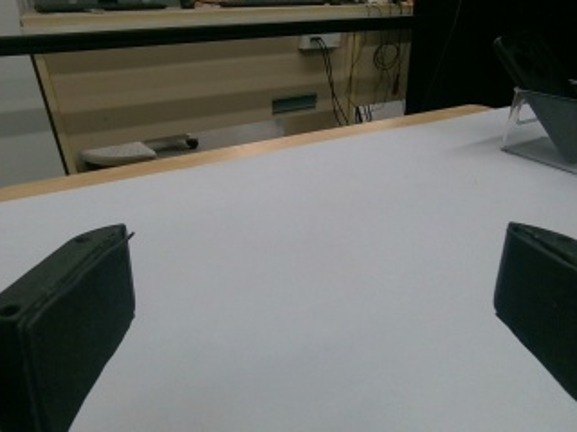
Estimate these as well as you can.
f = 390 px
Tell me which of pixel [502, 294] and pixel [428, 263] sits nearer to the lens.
pixel [502, 294]
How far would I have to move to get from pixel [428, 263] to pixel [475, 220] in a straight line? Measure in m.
around 0.083 meters
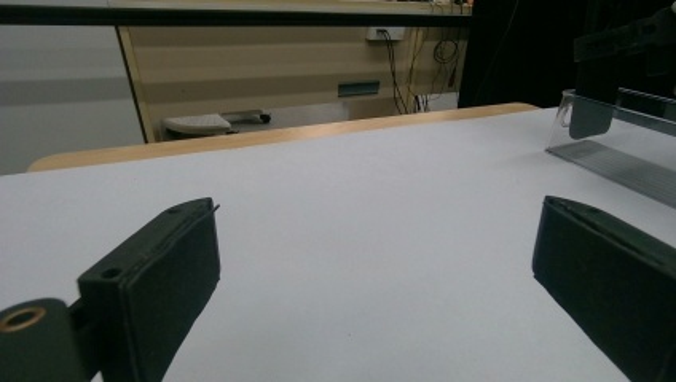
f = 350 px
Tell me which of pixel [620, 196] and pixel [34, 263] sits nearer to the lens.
pixel [34, 263]
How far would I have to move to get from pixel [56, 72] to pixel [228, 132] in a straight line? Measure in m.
around 0.877 meters
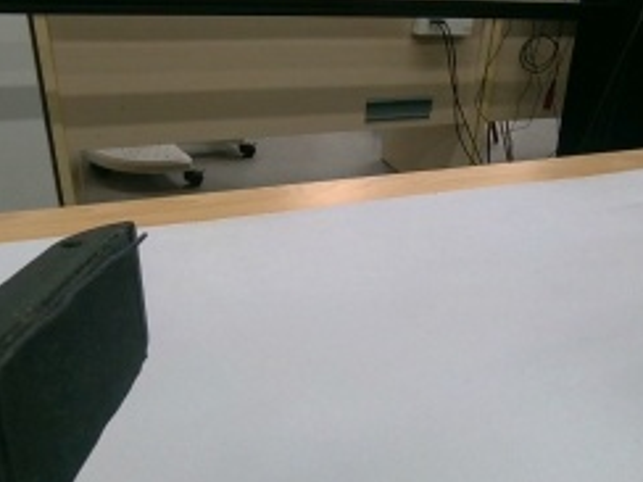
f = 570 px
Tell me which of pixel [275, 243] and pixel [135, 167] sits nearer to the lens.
pixel [275, 243]
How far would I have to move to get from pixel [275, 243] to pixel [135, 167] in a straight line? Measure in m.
around 1.655 meters
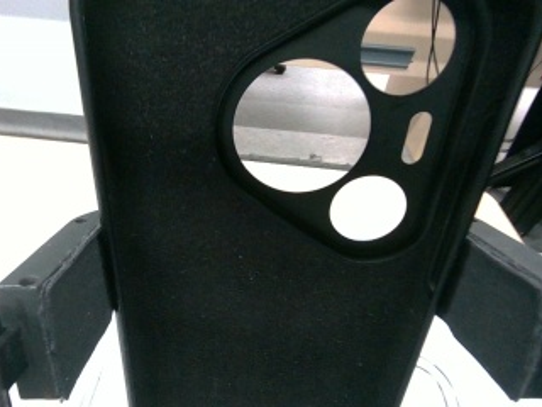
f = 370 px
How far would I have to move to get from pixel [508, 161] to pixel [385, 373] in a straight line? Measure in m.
around 1.186 meters
